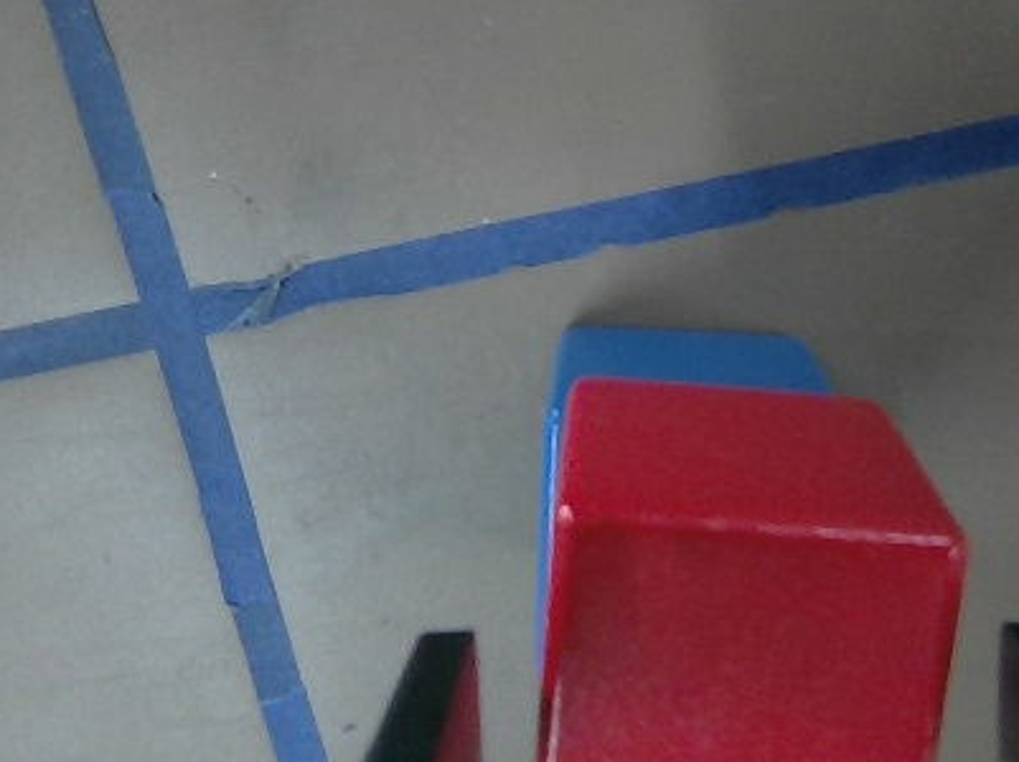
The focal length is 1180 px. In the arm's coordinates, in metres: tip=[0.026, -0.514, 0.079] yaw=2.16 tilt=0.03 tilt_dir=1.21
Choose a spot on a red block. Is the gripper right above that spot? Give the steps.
Red block: at (753, 608)
Going straight down, the gripper lands at: (735, 679)
Gap right in the picture ~ 0.001 m
Gap up in the picture ~ 0.017 m
Picture right, in the arm's axes = (cos(yaw), sin(yaw)) = (cos(2.16), sin(2.16)) = (-0.556, 0.831)
Picture up, in the arm's axes = (-sin(yaw), cos(yaw)) = (-0.831, -0.556)
Move = gap right * picture right + gap up * picture up = 0.001 * (-0.556, 0.831) + 0.017 * (-0.831, -0.556) = (-0.015, -0.009) m
New position = tip + move = (0.026, -0.514) + (-0.015, -0.009) = (0.011, -0.523) m
Distance to move = sqrt((-0.015)**2 + (-0.009)**2) = 0.017 m
Lined up (within 0.02 m)? 0.017 < 0.02, so yes
